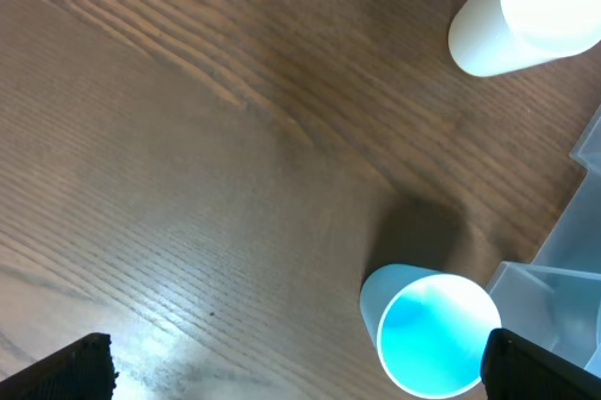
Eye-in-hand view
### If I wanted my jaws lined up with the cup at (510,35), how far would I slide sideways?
12.9 cm to the right

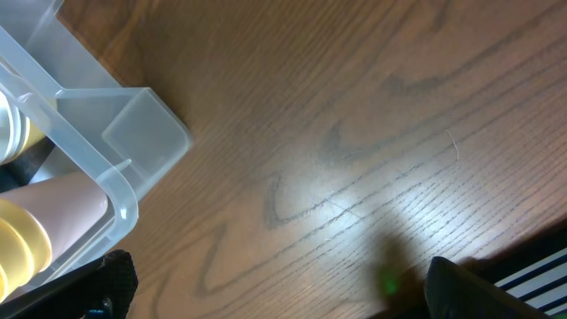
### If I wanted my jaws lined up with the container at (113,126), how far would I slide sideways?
16.3 cm to the left

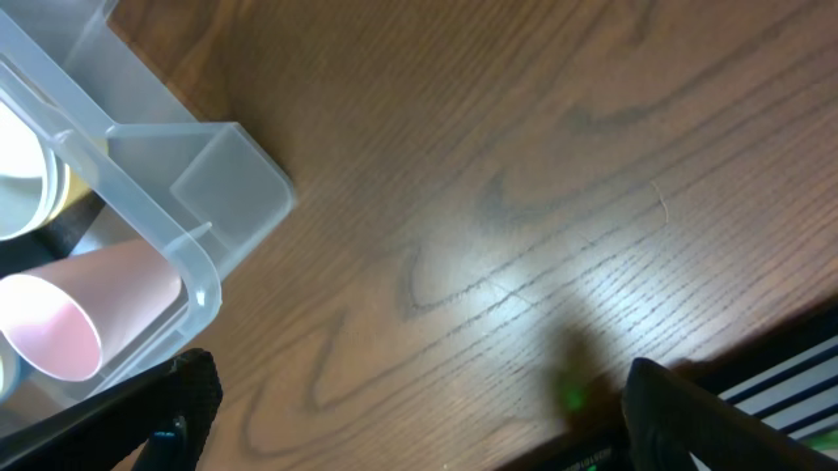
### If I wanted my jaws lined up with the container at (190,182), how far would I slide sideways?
16.2 cm to the left

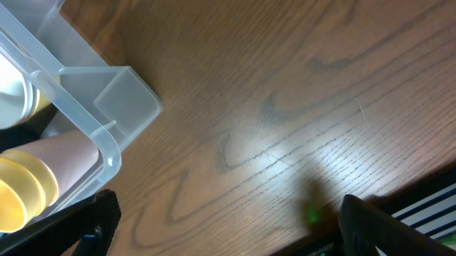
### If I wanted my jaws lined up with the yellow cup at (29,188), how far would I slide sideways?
18.3 cm to the left

